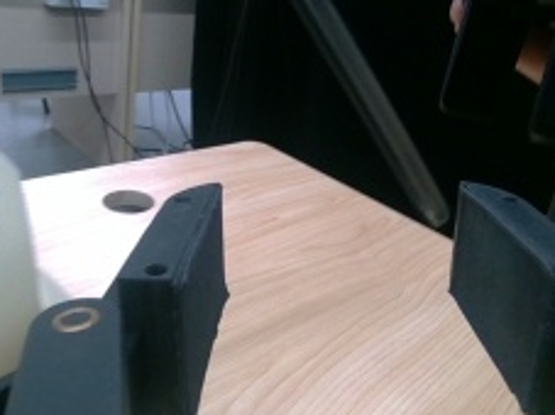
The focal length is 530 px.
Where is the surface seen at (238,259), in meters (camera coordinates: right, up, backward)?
(-0.034, -0.046, -0.463)

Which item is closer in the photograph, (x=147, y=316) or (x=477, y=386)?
(x=147, y=316)

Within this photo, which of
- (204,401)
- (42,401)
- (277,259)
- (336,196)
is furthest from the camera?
(336,196)

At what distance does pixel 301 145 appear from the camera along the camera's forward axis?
4.849 ft

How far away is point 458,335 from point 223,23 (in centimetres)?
124.4

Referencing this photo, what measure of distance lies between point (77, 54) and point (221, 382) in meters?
1.368

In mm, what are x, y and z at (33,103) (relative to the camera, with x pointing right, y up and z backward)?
(-1035, 442, -2238)

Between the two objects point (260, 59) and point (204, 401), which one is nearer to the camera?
point (204, 401)

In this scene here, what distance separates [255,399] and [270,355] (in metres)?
0.041

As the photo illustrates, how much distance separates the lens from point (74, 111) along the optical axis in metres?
1.850

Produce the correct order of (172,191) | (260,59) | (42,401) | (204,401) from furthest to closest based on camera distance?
(260,59) → (172,191) → (204,401) → (42,401)

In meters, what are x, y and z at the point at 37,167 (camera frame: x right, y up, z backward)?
(-0.788, 0.134, -1.746)

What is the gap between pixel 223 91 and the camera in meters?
1.527

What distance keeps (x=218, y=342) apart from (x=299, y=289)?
0.097 metres

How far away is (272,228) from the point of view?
522mm

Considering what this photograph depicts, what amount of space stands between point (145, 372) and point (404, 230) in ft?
1.691

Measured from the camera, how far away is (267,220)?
53.5cm

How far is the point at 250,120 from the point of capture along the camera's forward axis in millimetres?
1548

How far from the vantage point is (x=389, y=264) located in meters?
0.499

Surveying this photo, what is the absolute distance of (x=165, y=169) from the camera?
60.2cm

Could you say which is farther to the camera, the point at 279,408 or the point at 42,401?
the point at 279,408

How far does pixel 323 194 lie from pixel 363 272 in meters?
0.156

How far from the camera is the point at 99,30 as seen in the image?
1.484 m
